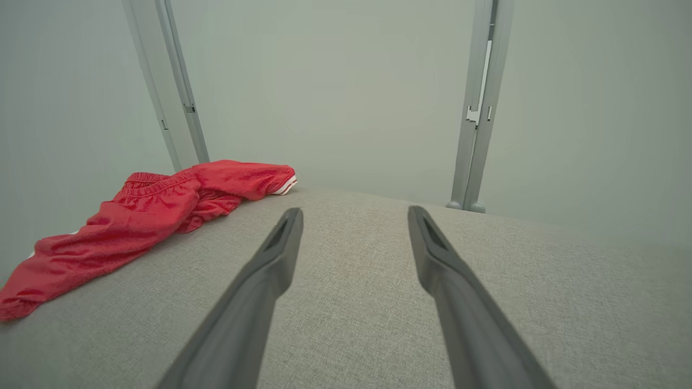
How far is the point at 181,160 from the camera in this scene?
0.874 metres

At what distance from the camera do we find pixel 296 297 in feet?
0.861

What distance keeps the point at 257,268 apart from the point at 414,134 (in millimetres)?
627

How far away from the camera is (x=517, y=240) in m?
0.338

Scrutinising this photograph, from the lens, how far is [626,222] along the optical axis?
55.4 centimetres

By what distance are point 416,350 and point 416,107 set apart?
0.539 metres

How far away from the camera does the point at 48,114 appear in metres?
0.567

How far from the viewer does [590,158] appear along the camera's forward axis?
537 millimetres

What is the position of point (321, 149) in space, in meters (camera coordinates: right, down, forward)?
(-0.068, -0.124, 0.769)

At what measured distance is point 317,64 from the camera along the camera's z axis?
0.671m

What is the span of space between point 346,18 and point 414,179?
418 mm

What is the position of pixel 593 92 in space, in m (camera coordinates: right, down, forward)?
(0.474, -0.193, 0.492)

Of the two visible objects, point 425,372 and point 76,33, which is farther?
point 76,33

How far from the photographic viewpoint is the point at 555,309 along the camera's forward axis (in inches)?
9.31

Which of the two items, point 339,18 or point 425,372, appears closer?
point 425,372

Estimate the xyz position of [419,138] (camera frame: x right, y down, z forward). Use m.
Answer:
(0.182, -0.133, 0.653)

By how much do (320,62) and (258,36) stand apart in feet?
0.625

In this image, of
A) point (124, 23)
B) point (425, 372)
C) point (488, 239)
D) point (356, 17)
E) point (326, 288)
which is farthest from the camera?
point (124, 23)

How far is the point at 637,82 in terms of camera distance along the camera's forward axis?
0.457m

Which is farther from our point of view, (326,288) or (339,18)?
(339,18)

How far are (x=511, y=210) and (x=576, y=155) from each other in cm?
17.8

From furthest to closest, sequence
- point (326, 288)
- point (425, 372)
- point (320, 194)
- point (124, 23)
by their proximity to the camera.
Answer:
point (124, 23) → point (320, 194) → point (326, 288) → point (425, 372)

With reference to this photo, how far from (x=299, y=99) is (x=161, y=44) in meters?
0.478
